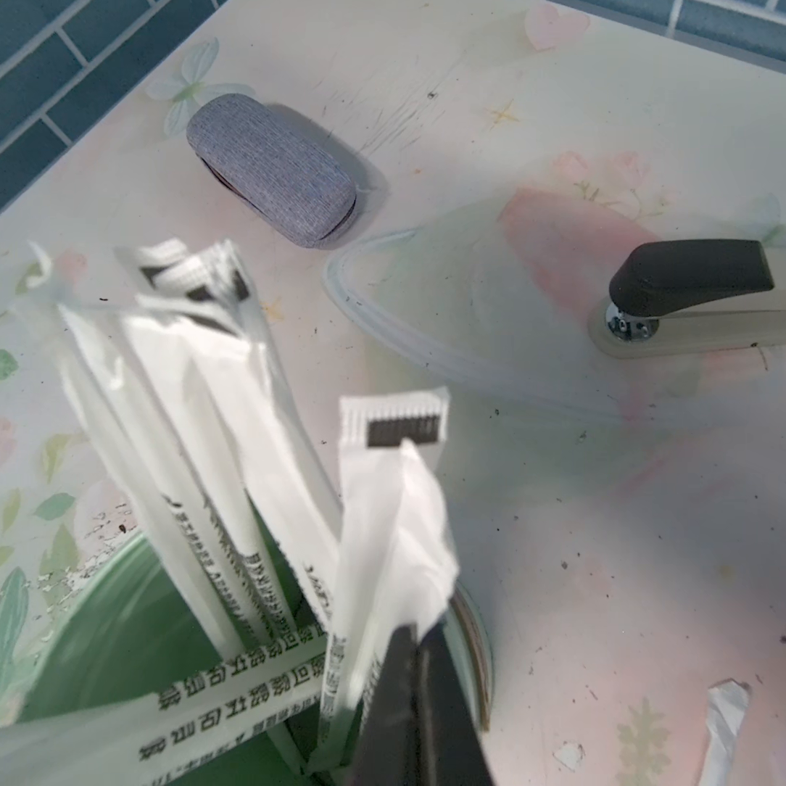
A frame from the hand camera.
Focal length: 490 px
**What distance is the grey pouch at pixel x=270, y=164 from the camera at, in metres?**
0.340 metres

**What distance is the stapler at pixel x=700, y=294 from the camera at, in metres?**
0.230 metres

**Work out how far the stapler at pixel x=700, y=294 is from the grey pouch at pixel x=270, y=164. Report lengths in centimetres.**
27.5 centimetres

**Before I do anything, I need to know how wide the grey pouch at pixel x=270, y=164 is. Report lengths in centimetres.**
5.8 centimetres

